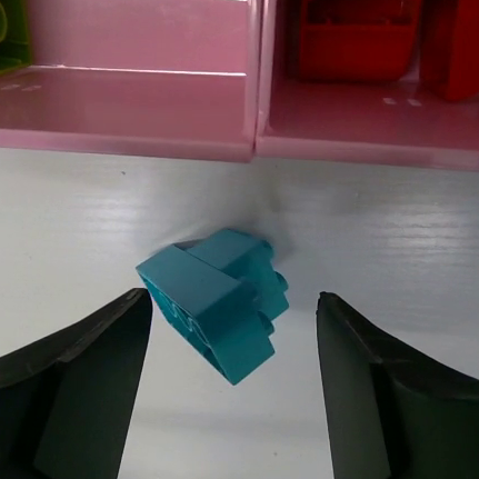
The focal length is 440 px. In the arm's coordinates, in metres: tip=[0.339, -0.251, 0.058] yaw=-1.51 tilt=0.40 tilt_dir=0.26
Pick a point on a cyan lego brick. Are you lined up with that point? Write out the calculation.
Cyan lego brick: pixel (217, 289)
Going straight down, the gripper lands at: (227, 300)
Offset right in the image ≈ -0.002 m
Offset up in the image ≈ 0.009 m
Image right, in the arm's axes = (cos(yaw), sin(yaw)) = (cos(-1.51), sin(-1.51)) = (0.061, -0.998)
Image up, in the arm's axes = (-sin(yaw), cos(yaw)) = (0.998, 0.061)
Move = offset right * image right + offset up * image up = -0.002 * (0.061, -0.998) + 0.009 * (0.998, 0.061) = (0.009, 0.003) m
Target = tip + move = (0.339, -0.251) + (0.009, 0.003) = (0.348, -0.248) m
Length of the move = sqrt(0.009^2 + 0.003^2) = 0.009 m
Lined up (within 0.02 m)? 0.009 < 0.02, so yes
